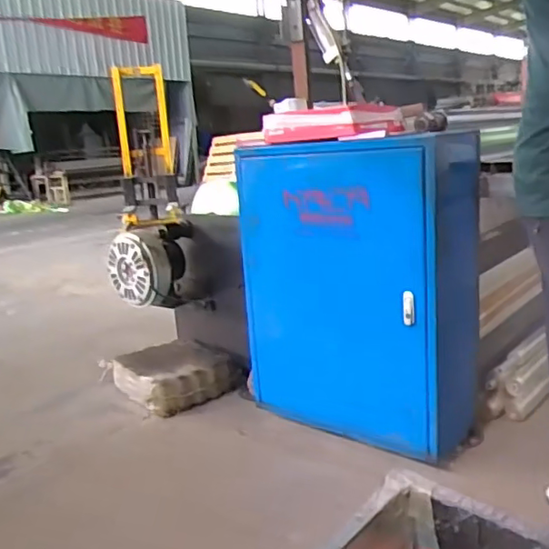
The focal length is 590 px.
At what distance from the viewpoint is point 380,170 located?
4.954 feet

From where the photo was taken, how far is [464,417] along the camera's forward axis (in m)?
1.601

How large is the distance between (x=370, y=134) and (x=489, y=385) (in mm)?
887

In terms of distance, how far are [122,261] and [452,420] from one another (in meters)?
1.282

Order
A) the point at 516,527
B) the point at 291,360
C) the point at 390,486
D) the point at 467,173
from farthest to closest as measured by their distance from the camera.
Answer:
1. the point at 291,360
2. the point at 467,173
3. the point at 390,486
4. the point at 516,527

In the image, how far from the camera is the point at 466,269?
1558 millimetres

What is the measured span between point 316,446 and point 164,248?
94.7 cm

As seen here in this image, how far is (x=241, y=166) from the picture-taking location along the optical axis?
1.723 m

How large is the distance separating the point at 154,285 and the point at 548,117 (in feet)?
5.345

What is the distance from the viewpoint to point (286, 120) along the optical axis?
1638 mm

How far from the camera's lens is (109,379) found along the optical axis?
2.244m

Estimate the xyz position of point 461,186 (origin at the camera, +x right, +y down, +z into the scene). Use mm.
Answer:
(491, -231, 1546)

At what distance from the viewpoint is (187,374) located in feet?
6.968

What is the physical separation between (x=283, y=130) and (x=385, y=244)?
42.4 centimetres

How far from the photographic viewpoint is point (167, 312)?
2411 mm

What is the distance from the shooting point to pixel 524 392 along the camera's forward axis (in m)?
1.807

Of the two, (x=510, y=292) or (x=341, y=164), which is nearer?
(x=341, y=164)

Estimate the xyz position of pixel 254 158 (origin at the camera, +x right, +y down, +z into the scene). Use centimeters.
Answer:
(-5.6, -33.5, 169.7)

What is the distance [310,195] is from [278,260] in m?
0.241

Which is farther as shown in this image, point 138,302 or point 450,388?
point 138,302

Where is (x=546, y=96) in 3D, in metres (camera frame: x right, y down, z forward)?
(0.450, -0.294, 0.972)

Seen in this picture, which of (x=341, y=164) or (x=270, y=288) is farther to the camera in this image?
(x=270, y=288)

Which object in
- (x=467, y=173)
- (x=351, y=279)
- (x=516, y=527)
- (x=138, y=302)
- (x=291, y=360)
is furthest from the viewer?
(x=138, y=302)
